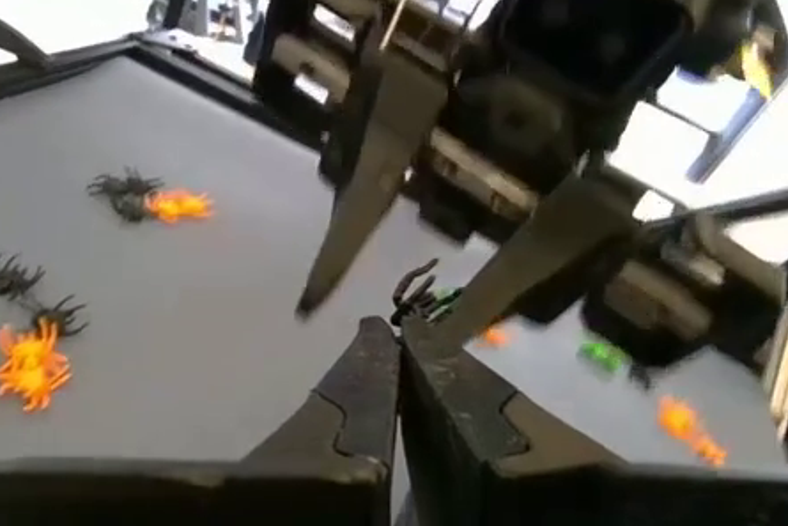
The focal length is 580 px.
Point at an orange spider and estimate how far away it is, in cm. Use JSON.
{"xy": [172, 204], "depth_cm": 42.1}
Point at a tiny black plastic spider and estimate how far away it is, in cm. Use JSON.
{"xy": [11, 280], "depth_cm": 30.2}
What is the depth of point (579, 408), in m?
0.433
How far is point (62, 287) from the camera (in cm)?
31.6
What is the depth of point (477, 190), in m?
0.191
